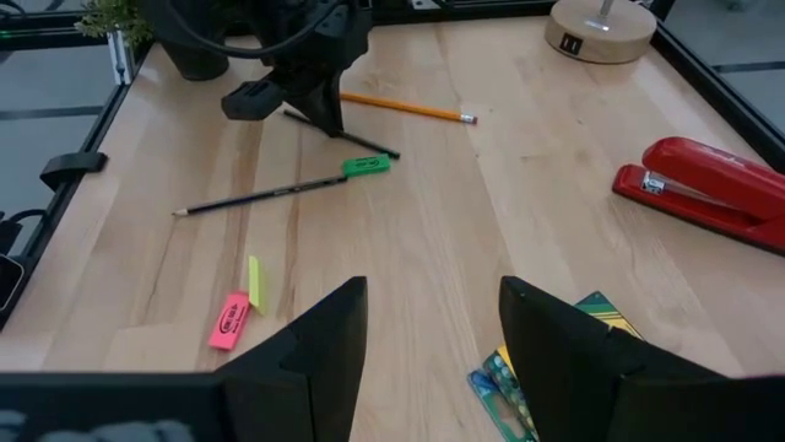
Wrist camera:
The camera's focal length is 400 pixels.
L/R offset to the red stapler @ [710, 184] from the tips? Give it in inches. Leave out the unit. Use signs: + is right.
10.2
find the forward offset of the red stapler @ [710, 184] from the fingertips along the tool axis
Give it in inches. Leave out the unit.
9.1
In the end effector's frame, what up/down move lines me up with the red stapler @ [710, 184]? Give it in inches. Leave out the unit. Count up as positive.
-1.3
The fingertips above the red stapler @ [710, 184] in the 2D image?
no
